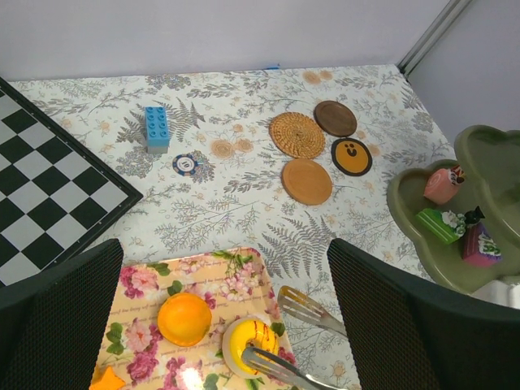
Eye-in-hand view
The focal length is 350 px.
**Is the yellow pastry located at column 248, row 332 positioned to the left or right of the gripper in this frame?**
right

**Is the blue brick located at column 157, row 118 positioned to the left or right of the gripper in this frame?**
left

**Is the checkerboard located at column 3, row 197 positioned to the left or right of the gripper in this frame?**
left

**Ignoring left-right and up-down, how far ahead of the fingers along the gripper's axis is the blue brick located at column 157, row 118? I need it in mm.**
approximately 361 mm

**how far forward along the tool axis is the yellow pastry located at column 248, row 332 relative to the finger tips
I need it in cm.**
approximately 6.5 cm

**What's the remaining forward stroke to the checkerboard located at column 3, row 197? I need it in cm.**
approximately 20.5 cm

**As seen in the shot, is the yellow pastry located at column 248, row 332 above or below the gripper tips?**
below

